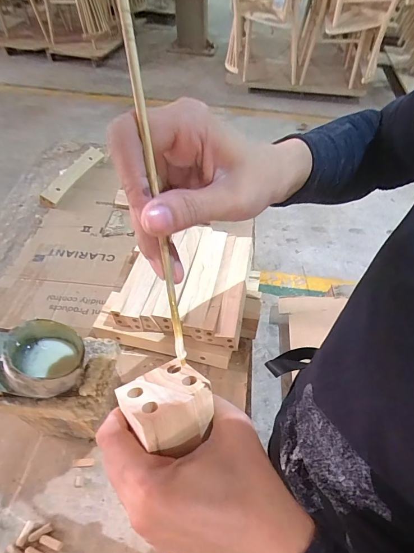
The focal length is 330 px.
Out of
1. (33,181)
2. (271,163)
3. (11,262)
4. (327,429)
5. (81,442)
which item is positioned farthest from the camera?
(33,181)

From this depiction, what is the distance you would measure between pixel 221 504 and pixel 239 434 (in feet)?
0.135

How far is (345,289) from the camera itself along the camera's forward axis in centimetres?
156.2

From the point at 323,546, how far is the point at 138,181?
0.745 feet

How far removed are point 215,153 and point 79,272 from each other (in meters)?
0.607

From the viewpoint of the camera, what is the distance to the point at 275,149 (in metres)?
0.258

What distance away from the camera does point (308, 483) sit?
0.324m

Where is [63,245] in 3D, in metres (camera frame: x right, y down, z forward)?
(-0.327, -0.060, 0.796)

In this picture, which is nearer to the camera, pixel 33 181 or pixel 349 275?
pixel 33 181

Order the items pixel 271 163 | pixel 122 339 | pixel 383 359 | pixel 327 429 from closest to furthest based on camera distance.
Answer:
pixel 383 359 < pixel 271 163 < pixel 327 429 < pixel 122 339

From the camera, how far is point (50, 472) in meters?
0.461

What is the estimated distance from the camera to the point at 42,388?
14.33 inches

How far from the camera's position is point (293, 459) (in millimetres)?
343

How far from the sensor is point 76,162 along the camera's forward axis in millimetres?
1048

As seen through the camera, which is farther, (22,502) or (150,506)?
(22,502)

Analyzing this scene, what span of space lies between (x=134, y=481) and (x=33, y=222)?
2.737 ft

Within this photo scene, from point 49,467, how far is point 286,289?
56.52 inches

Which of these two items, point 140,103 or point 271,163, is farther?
point 271,163

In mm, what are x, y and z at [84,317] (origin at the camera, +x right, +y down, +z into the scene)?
(-239, 86, 656)

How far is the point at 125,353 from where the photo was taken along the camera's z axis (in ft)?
1.981

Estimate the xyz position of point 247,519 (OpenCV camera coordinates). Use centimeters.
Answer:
(2.2, 13.6, 16.2)

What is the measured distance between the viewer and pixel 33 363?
1.311ft

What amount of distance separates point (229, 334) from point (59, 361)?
0.253 m
